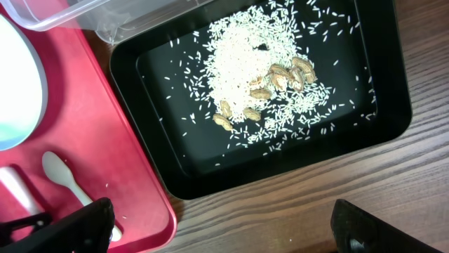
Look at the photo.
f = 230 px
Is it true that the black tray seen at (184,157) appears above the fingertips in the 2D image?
Yes.
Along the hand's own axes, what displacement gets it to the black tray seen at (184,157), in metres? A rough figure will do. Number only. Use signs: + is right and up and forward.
[-0.05, -0.09, 0.18]
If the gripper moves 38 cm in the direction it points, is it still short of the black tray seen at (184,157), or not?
No.
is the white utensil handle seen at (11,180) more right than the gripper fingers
No.
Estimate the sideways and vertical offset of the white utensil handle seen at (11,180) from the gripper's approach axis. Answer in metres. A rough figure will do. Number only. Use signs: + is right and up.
[-0.29, -0.13]
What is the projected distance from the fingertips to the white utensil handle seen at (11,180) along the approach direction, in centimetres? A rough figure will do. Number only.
18
